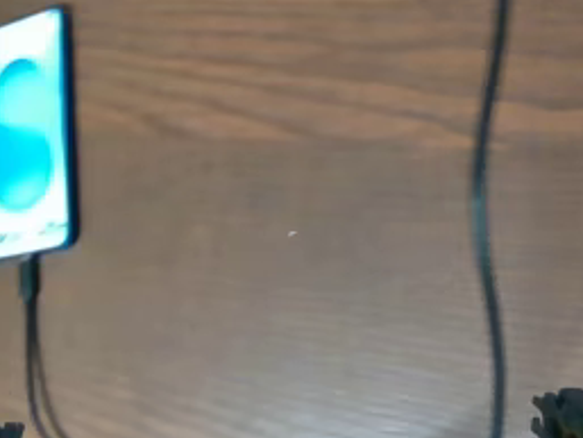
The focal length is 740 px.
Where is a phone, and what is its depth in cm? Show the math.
Pixel: (23, 48)
Opposite edges: (21, 20), (28, 256)
Apparent size = sqrt((28 - 21)^2 + (256 - 20)^2) = 236 px
Physical size: about 15.6 cm
Distance = focal length * physical size / apparent size = 740 * 15.6 / 236 = 48.9 cm
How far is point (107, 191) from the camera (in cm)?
44.4
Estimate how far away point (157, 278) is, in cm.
42.0
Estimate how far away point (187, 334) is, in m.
0.407
